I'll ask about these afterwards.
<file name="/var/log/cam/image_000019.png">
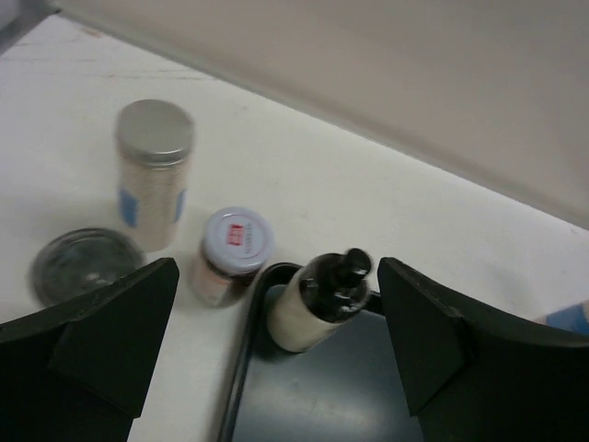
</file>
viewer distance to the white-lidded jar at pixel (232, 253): 0.30 metres
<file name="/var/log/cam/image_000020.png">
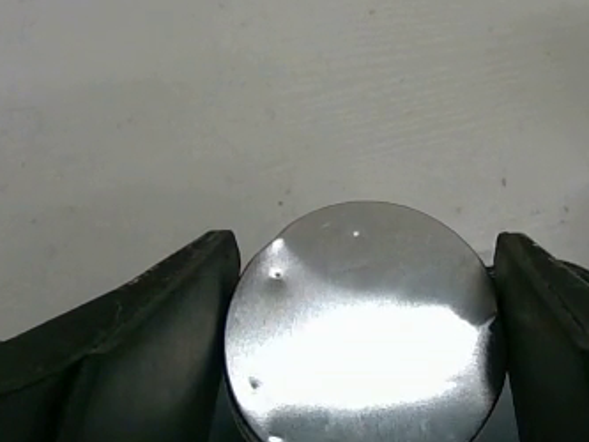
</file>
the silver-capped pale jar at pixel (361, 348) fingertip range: 0.02 metres
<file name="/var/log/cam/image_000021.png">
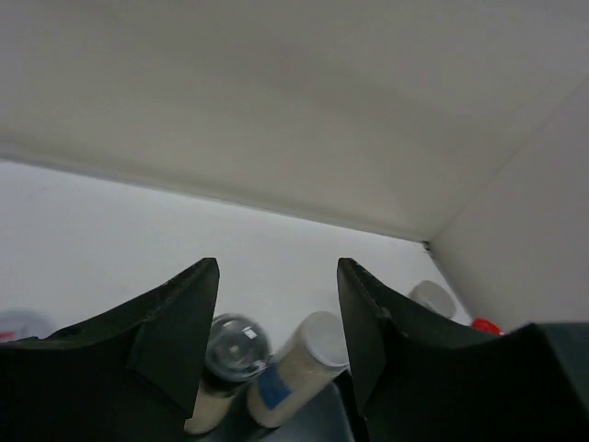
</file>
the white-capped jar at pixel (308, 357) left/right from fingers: Right by 0.02 metres
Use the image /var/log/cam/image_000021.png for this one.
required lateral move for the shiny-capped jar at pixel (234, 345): Left
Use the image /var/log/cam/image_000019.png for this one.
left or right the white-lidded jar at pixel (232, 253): Left
